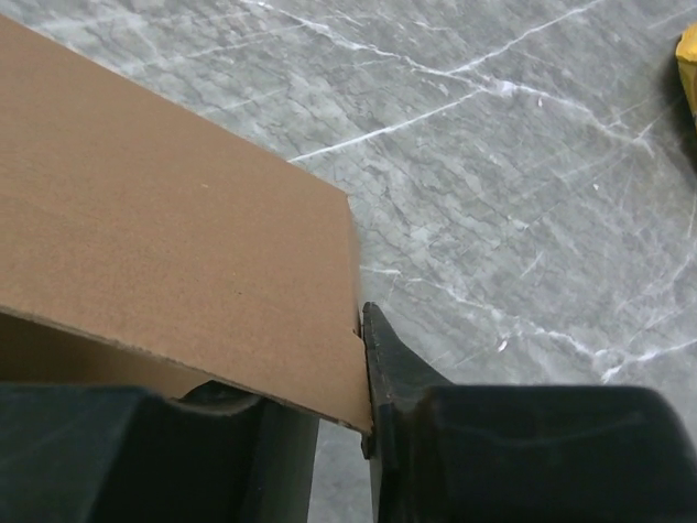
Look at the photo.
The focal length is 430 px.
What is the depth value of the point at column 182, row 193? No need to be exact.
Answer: 14 centimetres.
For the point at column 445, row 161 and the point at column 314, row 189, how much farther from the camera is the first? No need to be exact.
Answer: 8 centimetres.
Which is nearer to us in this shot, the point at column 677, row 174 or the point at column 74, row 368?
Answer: The point at column 74, row 368.
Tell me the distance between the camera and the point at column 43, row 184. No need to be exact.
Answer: 11 centimetres.
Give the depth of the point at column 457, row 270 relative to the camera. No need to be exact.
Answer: 27 centimetres.
